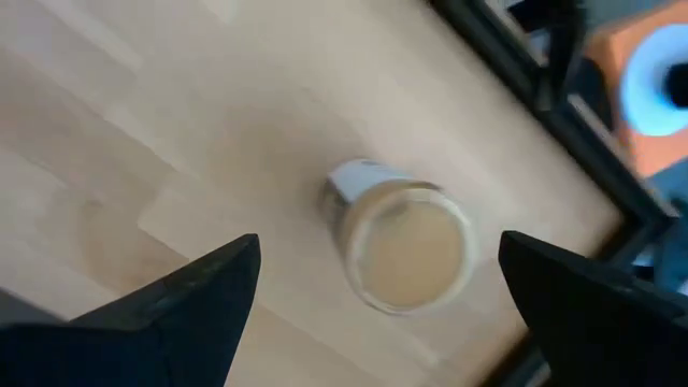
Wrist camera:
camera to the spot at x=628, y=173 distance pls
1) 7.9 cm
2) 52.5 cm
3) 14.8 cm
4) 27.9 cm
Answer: 4
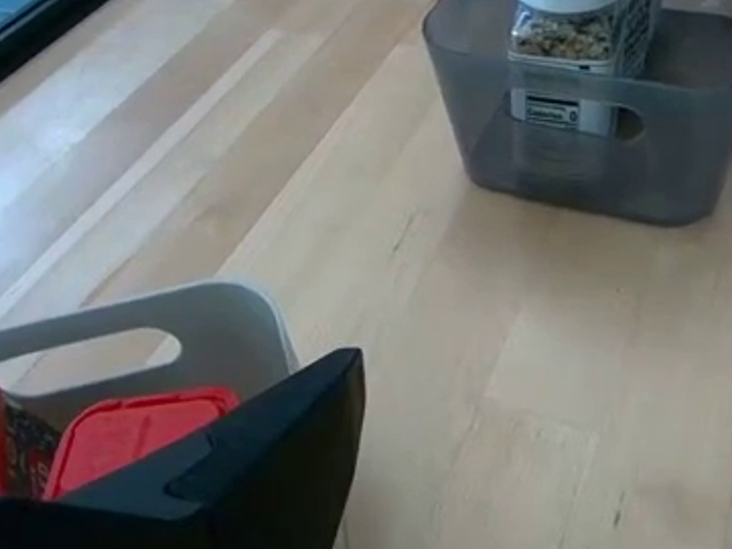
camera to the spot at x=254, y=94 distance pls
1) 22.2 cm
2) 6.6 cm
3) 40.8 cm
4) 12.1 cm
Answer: 3
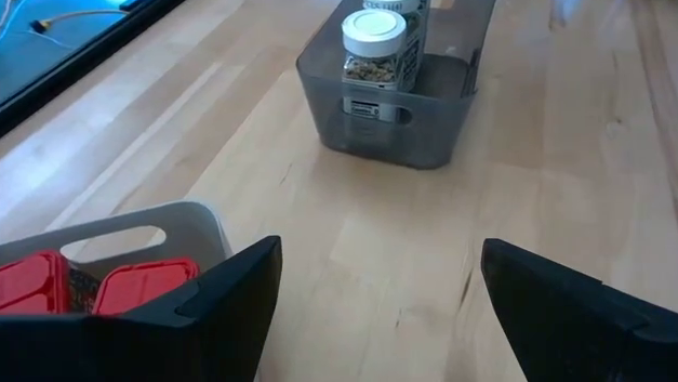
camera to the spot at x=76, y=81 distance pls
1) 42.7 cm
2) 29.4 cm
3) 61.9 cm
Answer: 1
